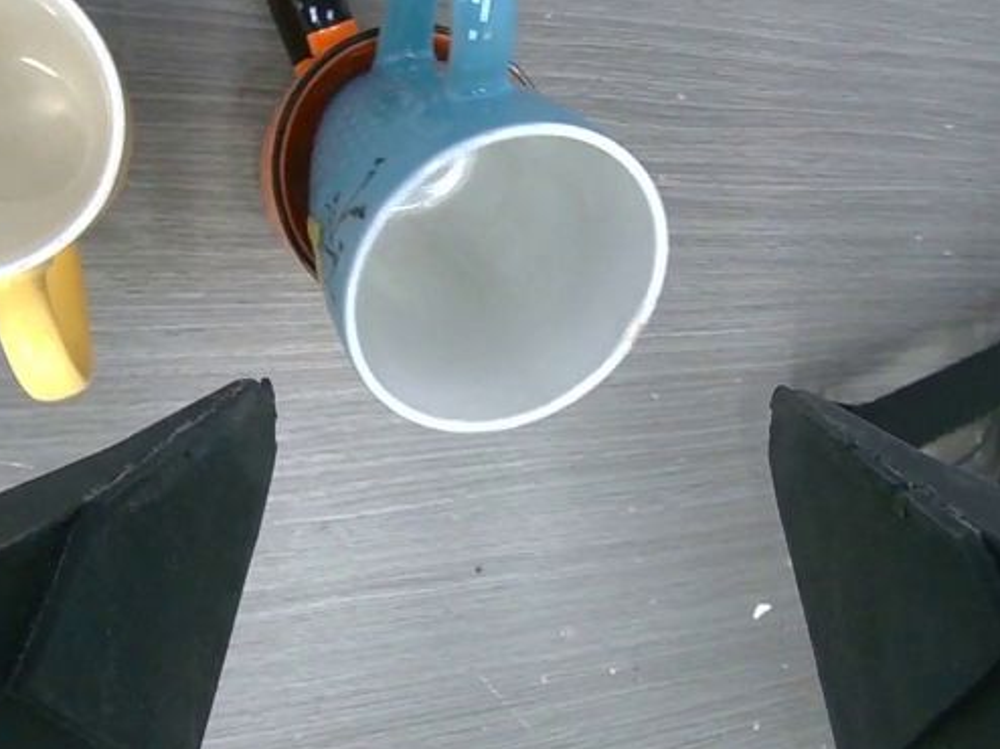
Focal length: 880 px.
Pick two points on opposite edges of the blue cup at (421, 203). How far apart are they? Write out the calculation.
True size ≈ 6.6 cm
Edges: (318, 266), (572, 112)
Size in the image = √((572 − 318)² + (266 − 112)²) = 297 px
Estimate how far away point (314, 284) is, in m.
0.33
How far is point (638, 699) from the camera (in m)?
0.41
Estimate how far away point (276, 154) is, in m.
0.25
